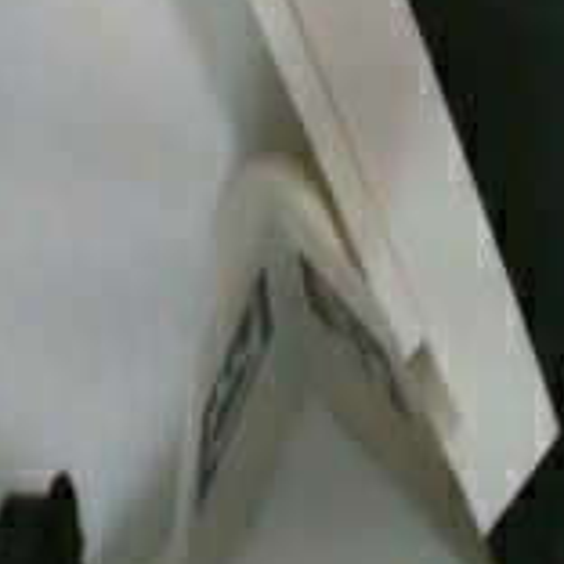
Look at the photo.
Tell me how far into the scene the spot at [547, 280] sits, measured from the camera. (Unit: mm)
Answer:
Approx. 173 millimeters
I'm trying to tell which is farther from the camera, the spot at [131, 374] or the spot at [298, 395].
Answer:
The spot at [131, 374]
What distance is the spot at [298, 37] from the camera at? (Unit: mm)
Answer:
Approx. 124 millimeters
The spot at [103, 518] — depth? (Unit: mm)
Answer:
Approx. 168 millimeters
From this vantage point, how far off is the spot at [186, 305]? (Unit: mm)
Answer:
Approx. 159 millimeters
Along the viewing direction, how far away is the spot at [504, 12]? (Unit: mm)
Answer:
Approx. 156 millimeters
